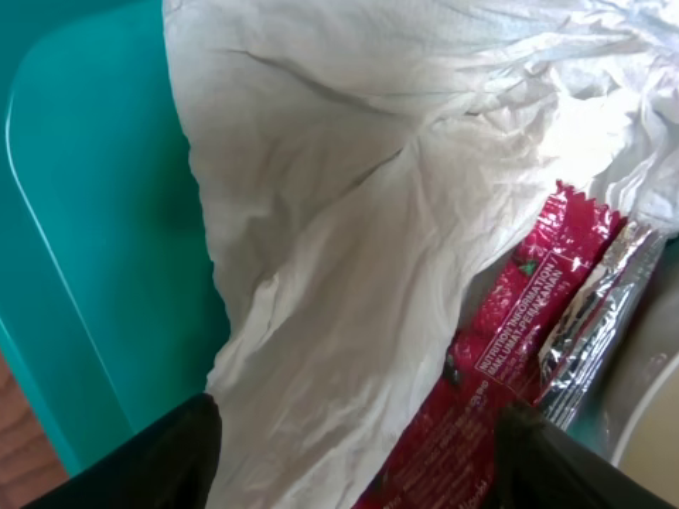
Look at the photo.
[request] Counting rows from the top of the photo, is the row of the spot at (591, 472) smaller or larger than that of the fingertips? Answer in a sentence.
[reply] The row number is larger for the spot at (591, 472).
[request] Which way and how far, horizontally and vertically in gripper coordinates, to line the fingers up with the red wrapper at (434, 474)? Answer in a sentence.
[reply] It's 21 millimeters to the right and 33 millimeters down in the gripper's frame.
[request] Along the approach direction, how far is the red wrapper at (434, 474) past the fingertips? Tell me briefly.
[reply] 13 millimeters from the fingertips.
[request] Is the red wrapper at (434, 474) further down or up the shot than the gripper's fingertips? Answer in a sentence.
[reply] In the shot, the red wrapper at (434, 474) appears further down.
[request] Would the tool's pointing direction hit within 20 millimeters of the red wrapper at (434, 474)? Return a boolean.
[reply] false
